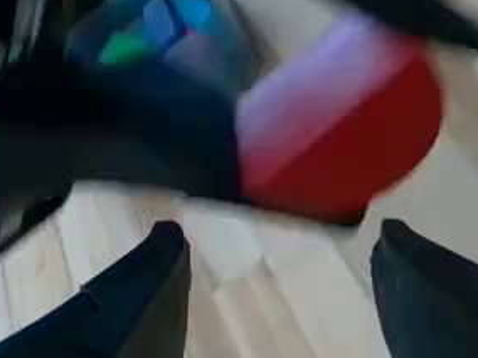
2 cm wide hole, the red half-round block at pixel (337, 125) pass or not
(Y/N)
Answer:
N
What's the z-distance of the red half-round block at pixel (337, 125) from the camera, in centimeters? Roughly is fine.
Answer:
9 cm, roughly.
